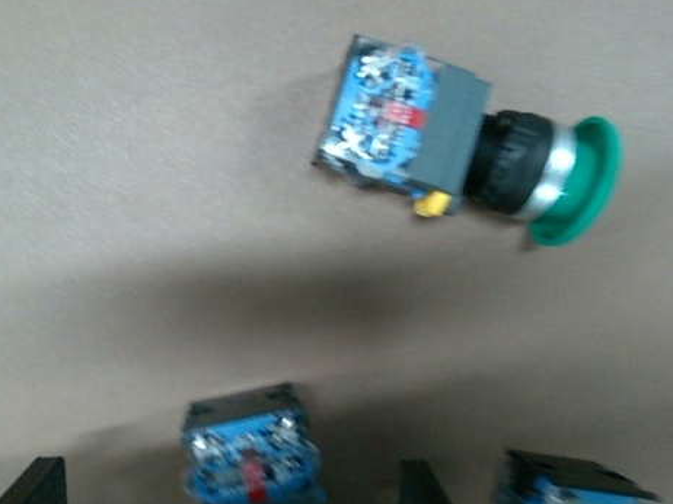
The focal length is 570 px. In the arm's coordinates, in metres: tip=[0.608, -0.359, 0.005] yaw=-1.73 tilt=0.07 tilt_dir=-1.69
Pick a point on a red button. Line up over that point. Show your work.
Red button: at (251, 478)
Going straight down, the gripper lands at: (234, 471)
Offset right in the picture ≈ 0.004 m
Offset up in the picture ≈ 0.004 m
Picture right, in the arm's axes = (cos(yaw), sin(yaw)) = (cos(-1.73), sin(-1.73)) = (-0.159, -0.987)
Picture up, in the arm's axes = (-sin(yaw), cos(yaw)) = (0.987, -0.159)
Move = offset right × picture right + offset up × picture up = 0.004 × (-0.159, -0.987) + 0.004 × (0.987, -0.159) = (0.003, -0.005) m
Target = tip + move = (0.608, -0.359) + (0.003, -0.005) = (0.611, -0.364) m
Distance to move = √(0.003² + (-0.005)²) = 0.006 m
Lined up before moving (within 0.02 m)? 0.006 < 0.02, so yes
